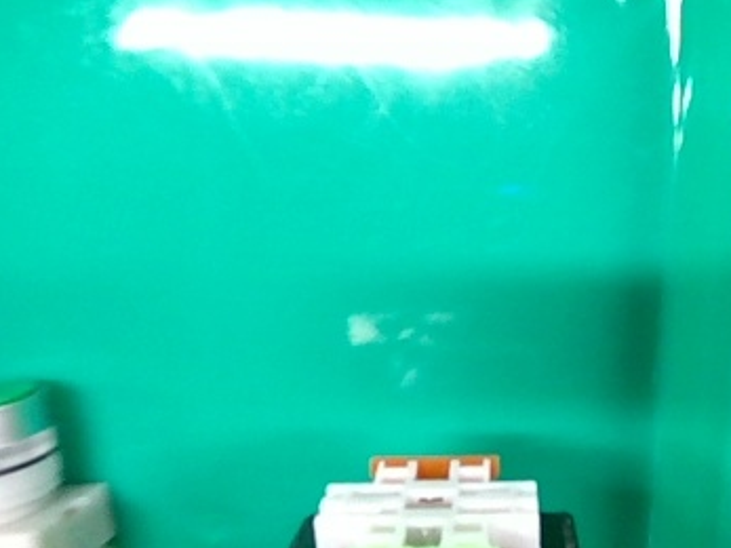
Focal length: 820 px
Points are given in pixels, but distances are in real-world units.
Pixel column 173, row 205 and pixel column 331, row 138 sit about 0.041 metres from each other.
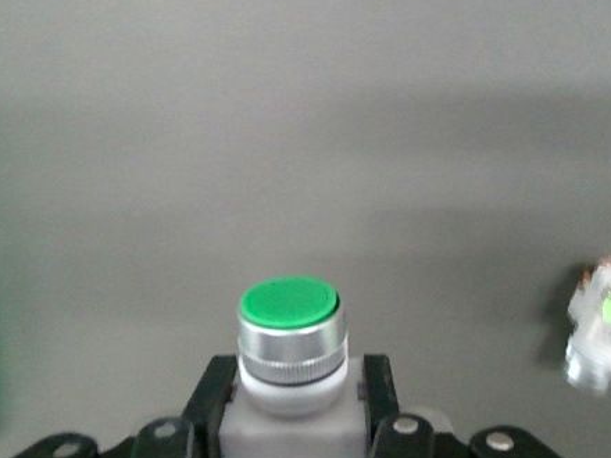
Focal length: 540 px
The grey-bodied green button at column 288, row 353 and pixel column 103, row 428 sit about 0.291 metres from each other.
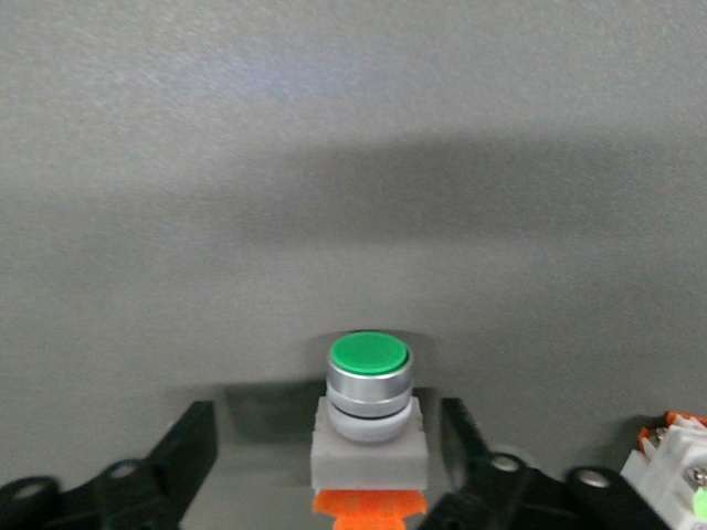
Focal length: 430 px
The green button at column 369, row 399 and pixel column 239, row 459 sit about 0.074 metres from each other.
